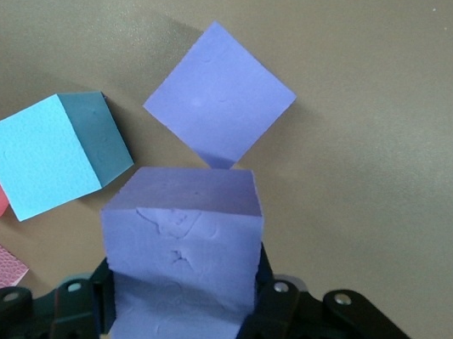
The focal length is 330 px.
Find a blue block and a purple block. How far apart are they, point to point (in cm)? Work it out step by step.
Blue block: at (58, 150), depth ≈ 19.0 cm
Purple block: at (183, 228), depth ≈ 11.9 cm
Difference across the image ≈ 8.2 cm
Depth difference = 19.0 - 11.9 = 7.1 cm
Total distance = sqrt(difference across the image^2 + depth difference^2) = sqrt(8.2^2 + 7.1^2) = 10.8 cm
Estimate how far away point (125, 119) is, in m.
0.245
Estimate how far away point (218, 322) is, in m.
0.129
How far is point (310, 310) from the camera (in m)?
0.109
